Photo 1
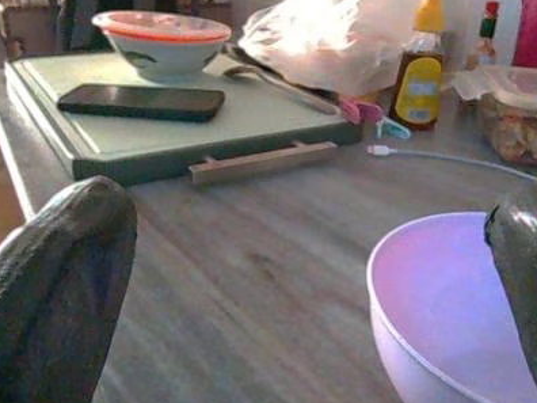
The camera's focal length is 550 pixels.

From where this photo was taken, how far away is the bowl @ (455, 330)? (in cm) 25.4
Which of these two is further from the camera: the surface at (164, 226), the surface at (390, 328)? surface at (164, 226)
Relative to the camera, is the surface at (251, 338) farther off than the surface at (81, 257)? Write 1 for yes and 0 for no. 1
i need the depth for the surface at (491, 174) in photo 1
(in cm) 47.7
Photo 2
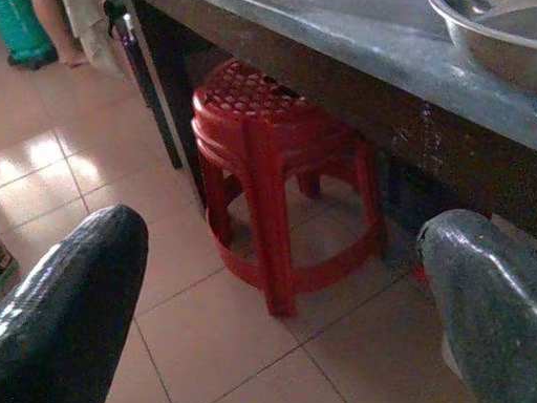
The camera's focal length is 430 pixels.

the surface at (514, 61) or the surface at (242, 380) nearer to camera surface at (514, 61)
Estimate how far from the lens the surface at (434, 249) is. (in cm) 9.4
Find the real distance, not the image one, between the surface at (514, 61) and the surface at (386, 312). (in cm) 78.8
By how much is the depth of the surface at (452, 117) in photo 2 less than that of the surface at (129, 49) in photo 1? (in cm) 40.0
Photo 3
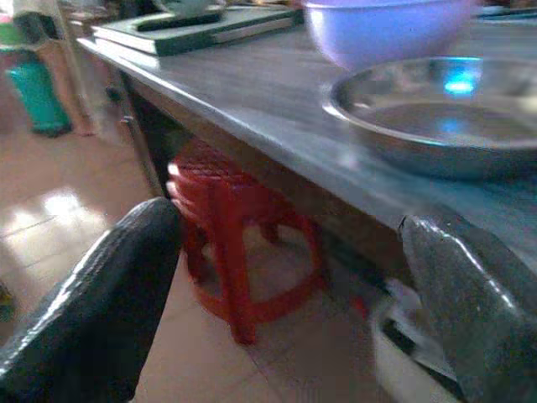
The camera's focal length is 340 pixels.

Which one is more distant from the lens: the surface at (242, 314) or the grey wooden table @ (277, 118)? surface at (242, 314)
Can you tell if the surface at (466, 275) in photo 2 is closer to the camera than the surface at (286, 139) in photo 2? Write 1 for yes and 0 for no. 1
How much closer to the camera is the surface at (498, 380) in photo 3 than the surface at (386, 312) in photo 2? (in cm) 82.0
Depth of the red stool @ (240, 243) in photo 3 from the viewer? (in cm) 68.9
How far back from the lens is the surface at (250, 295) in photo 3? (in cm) 77.7
